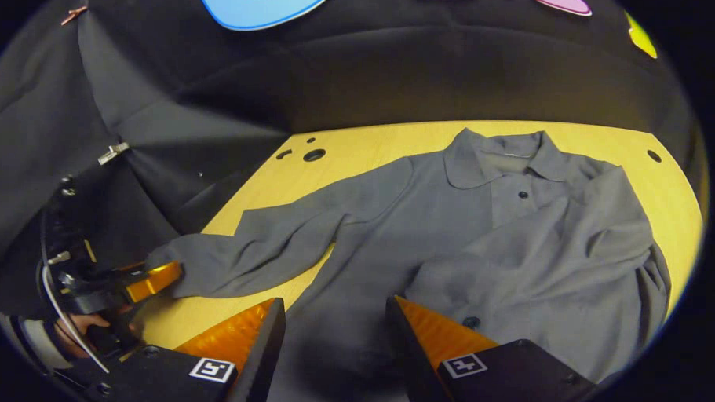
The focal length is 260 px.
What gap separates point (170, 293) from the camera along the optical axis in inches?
11.80

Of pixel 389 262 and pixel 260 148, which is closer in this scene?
pixel 389 262

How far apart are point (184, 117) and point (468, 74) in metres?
0.647

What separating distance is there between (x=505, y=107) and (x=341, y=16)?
0.392 metres

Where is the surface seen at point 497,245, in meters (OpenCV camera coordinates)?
(0.159, 0.056, 0.248)

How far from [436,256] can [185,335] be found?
1.197 ft

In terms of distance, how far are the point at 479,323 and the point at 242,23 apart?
591mm

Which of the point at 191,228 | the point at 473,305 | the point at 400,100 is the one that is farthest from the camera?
the point at 191,228

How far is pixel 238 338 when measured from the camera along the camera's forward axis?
0.088 metres

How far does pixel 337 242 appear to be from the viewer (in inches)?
12.84

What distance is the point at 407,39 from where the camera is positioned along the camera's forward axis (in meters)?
0.361

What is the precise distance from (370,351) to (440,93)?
51.3cm

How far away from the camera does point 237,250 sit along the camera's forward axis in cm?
34.0

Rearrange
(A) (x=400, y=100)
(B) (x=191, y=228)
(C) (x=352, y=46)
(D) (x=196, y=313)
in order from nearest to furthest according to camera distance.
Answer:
(D) (x=196, y=313), (C) (x=352, y=46), (A) (x=400, y=100), (B) (x=191, y=228)

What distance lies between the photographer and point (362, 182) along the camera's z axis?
1.370ft

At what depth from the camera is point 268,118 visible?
572mm

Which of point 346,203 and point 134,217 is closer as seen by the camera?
point 346,203

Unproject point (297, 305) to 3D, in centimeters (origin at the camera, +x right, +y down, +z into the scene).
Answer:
(-6.6, 13.6, 26.0)

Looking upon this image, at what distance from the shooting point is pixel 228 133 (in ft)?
1.838

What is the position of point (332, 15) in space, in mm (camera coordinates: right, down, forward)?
(-32, -371, 328)

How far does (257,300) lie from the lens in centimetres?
28.8

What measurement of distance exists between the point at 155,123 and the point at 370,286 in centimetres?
60.2

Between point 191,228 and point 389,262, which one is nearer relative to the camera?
point 389,262
